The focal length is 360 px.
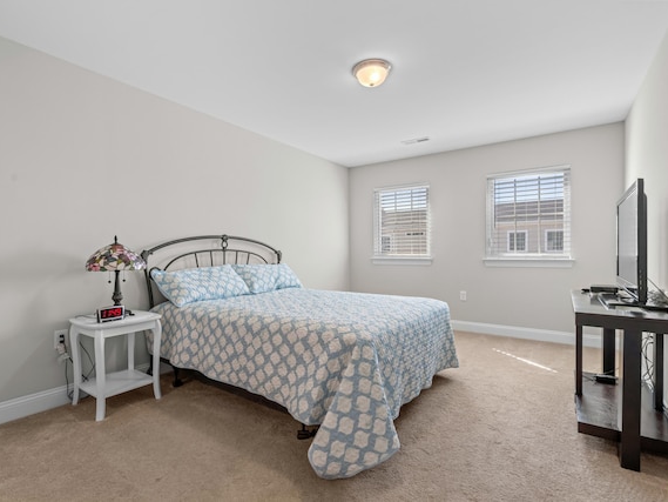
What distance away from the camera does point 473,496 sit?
1603 mm

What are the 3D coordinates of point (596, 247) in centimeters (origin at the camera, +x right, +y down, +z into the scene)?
(280, -4, 387)

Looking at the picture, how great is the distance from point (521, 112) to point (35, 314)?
14.2 ft

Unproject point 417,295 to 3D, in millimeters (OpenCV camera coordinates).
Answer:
(1151, 619, 4988)

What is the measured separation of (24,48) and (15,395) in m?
2.27

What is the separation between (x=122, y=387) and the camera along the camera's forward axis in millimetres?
2412

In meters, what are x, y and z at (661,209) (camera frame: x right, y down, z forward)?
(2.10, -0.26, 2.33)

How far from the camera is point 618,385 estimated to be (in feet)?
8.27

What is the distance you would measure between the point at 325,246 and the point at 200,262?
2.05 metres

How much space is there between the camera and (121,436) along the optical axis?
6.85 ft

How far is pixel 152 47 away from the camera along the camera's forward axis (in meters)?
2.33

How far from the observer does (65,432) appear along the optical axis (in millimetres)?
2130

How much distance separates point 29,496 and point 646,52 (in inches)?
170

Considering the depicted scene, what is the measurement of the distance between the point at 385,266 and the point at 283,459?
370 cm

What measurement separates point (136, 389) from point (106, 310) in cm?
81

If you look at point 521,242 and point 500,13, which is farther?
point 521,242

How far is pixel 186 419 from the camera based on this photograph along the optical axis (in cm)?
231

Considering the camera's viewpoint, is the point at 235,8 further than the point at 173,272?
No

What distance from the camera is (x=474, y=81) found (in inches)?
111

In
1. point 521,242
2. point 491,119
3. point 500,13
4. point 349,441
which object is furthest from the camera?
point 521,242

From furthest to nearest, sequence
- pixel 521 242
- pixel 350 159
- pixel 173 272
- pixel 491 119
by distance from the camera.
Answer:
pixel 350 159 > pixel 521 242 > pixel 491 119 > pixel 173 272

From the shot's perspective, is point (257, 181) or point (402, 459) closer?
point (402, 459)

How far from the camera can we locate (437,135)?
410 cm
